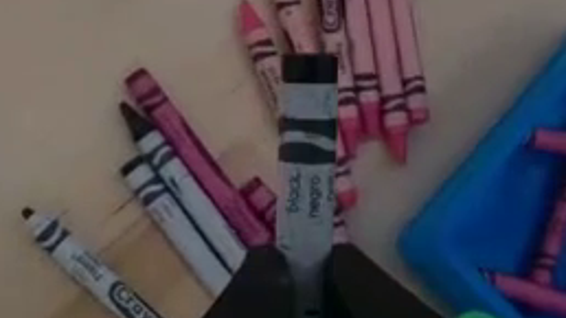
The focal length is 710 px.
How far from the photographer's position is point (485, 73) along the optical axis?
0.887 feet

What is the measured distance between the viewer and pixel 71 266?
20.9 cm

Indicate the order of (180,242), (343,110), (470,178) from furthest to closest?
1. (343,110)
2. (180,242)
3. (470,178)

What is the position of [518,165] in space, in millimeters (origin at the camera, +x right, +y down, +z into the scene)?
(85, 2, 263)

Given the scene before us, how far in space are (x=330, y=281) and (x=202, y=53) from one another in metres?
0.159

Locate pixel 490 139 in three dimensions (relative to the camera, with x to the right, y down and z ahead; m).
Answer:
(0.068, -0.006, 0.239)

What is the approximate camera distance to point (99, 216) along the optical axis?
21.9 cm

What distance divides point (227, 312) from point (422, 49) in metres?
0.201

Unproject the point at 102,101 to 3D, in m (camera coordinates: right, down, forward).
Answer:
(-0.058, -0.018, 0.226)

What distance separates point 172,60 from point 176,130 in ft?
0.086

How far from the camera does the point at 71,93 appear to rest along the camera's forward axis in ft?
0.732

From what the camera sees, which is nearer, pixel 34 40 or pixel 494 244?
pixel 34 40

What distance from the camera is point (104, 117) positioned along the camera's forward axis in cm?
22.5

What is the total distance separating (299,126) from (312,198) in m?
0.011

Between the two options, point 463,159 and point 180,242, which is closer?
point 180,242

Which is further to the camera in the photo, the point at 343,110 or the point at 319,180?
the point at 343,110

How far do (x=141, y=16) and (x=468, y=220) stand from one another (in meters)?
0.133

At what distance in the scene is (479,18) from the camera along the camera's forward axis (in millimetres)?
274

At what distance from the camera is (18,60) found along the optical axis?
22.0cm

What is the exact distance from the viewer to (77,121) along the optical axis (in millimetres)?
222

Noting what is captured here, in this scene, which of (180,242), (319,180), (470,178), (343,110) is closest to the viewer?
(319,180)

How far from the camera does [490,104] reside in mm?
269

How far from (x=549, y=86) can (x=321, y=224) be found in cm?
13.3
